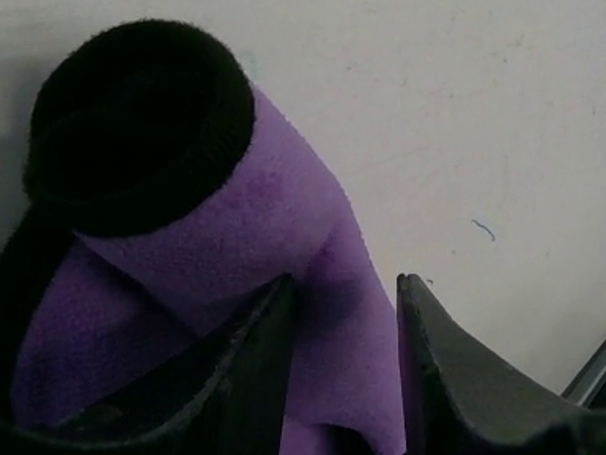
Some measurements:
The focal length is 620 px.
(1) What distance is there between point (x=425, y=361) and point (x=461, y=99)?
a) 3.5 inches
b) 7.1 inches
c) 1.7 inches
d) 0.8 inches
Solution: b
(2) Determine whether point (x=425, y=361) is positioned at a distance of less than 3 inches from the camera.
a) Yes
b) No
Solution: b
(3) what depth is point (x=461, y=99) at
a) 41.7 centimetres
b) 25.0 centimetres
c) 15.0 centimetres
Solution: b
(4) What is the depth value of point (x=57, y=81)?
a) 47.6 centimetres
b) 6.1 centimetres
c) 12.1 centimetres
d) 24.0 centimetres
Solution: c
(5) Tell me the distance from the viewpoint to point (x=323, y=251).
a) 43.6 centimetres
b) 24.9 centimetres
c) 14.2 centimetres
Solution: c
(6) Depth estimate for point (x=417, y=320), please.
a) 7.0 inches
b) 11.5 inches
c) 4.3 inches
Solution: c
